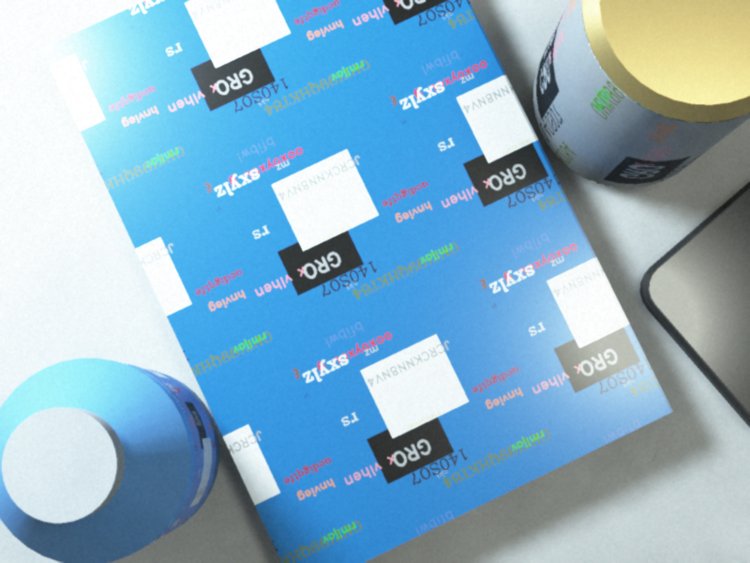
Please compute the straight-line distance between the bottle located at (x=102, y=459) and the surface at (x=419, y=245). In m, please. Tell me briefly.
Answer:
Around 0.156 m, point to point.
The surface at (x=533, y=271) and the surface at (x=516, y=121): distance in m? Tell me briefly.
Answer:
Close to 0.052 m.
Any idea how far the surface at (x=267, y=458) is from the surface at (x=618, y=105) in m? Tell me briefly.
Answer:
roughly 0.169 m
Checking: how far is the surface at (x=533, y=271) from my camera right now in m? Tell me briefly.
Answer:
The camera is 0.493 m from the surface at (x=533, y=271).
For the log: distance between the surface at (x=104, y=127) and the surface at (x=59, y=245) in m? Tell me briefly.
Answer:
roughly 0.047 m
